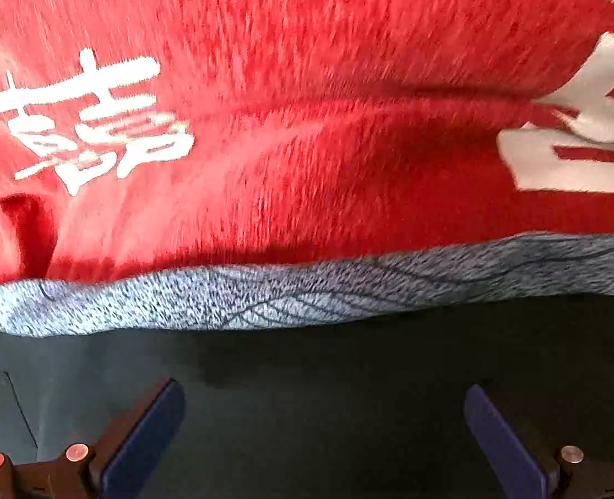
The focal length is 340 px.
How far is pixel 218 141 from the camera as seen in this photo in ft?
0.53

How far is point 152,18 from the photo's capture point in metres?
0.11

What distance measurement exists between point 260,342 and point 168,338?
0.04m

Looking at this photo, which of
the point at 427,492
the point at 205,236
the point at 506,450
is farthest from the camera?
the point at 205,236

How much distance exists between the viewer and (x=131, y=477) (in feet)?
0.23

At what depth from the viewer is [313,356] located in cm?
12.5

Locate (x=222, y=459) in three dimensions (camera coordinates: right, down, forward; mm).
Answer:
(-33, 79, 108)

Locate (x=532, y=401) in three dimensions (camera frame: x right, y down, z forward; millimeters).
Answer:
(86, 57, 99)

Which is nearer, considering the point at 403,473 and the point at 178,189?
the point at 403,473

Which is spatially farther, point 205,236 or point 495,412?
point 205,236

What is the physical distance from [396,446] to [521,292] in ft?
0.26

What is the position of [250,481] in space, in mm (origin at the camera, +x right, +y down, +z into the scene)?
(-22, 85, 102)

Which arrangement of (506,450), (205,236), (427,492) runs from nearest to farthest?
(506,450) → (427,492) → (205,236)

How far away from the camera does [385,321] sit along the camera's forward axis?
0.412 feet

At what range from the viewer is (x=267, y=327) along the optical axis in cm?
13.2

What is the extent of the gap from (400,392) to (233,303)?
0.07m

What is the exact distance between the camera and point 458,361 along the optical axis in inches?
4.47

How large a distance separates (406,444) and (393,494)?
0.066ft

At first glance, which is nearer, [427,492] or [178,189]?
[427,492]

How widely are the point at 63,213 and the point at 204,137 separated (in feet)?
0.39

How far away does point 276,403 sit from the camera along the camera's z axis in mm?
117

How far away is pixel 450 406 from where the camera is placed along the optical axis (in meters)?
0.11

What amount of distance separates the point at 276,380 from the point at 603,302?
14.7 centimetres
